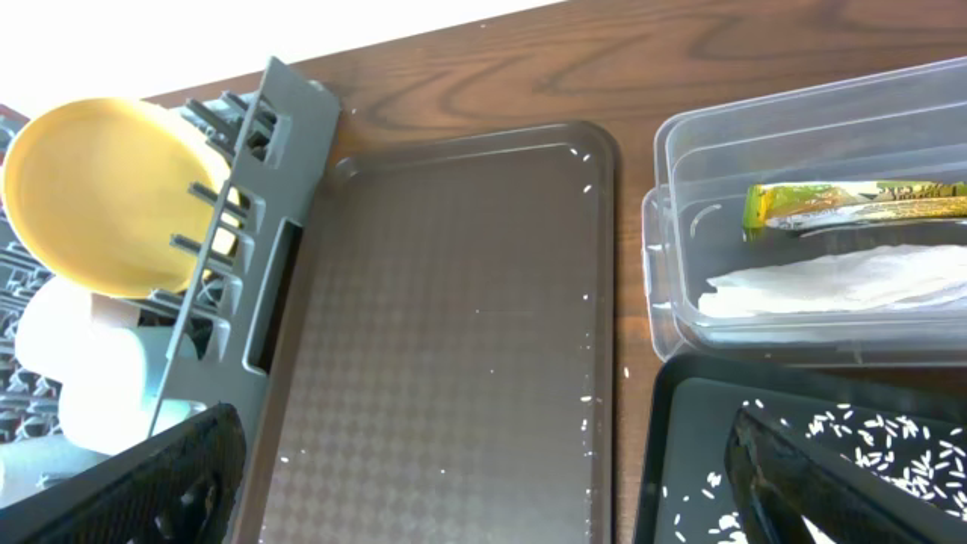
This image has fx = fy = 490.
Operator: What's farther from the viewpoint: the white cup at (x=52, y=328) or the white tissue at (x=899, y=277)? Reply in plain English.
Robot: The white cup, it's more distant.
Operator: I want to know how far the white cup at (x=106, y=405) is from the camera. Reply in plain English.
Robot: 39.1 cm.
